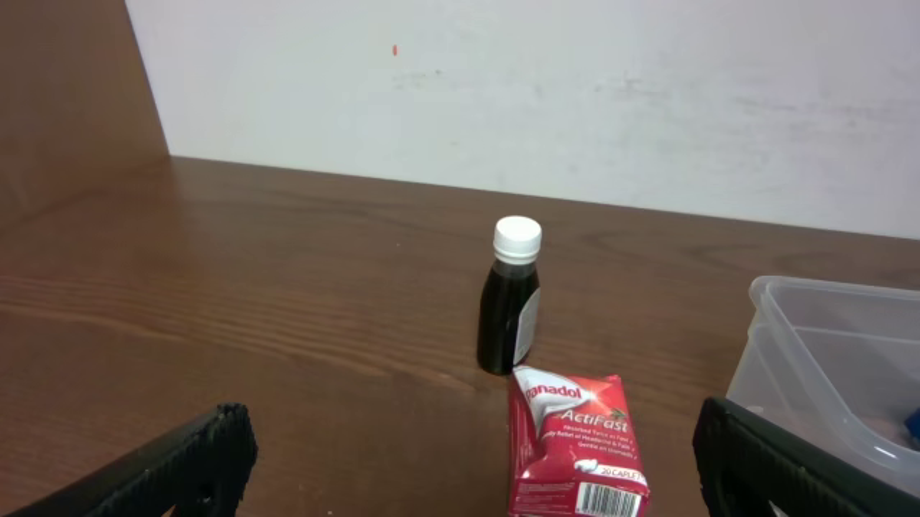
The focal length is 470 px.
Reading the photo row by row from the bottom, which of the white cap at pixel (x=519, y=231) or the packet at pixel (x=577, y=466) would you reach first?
the packet
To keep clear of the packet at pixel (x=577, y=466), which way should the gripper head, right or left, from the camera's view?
left
